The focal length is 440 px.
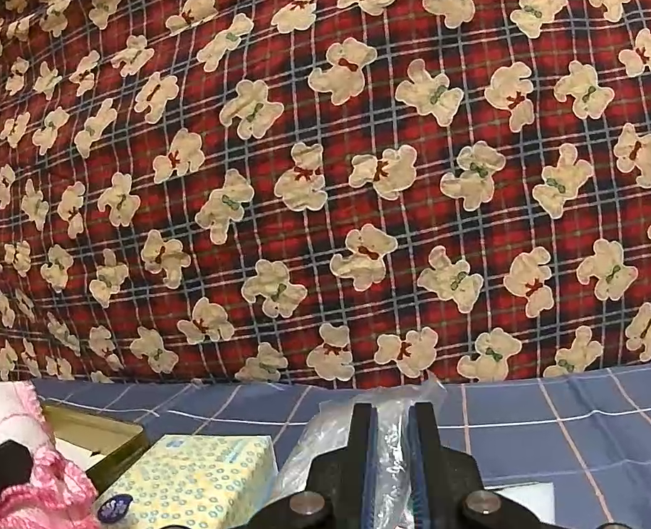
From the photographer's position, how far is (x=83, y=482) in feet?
0.48

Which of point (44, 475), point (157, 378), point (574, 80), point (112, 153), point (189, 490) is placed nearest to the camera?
point (44, 475)

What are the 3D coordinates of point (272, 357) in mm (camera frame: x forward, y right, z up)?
(523, -66, -112)

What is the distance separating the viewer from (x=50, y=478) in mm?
135

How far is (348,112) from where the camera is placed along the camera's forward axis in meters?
0.45

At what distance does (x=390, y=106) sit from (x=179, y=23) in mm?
318

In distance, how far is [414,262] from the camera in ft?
1.54

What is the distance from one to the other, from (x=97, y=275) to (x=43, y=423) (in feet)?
1.42

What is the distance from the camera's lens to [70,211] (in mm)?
547

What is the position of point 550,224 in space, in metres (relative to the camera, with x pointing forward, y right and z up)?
(0.437, 0.246, 0.048)

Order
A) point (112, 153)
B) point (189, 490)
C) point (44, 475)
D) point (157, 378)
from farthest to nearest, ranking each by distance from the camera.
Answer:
1. point (157, 378)
2. point (112, 153)
3. point (189, 490)
4. point (44, 475)

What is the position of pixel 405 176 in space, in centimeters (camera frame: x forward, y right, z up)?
(45.6, 8.4, 9.5)

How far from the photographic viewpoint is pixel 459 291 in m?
0.47

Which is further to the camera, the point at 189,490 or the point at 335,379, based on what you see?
the point at 335,379

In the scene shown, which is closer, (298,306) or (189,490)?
(189,490)

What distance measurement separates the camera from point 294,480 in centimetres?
13.2

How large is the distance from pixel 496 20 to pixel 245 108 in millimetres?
304

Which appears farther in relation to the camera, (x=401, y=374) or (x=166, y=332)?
(x=166, y=332)

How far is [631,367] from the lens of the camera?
1.366 feet

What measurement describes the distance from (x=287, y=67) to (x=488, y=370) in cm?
41.8

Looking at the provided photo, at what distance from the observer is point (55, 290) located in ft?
1.89

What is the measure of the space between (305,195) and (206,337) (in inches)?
8.50

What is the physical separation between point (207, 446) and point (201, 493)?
58mm
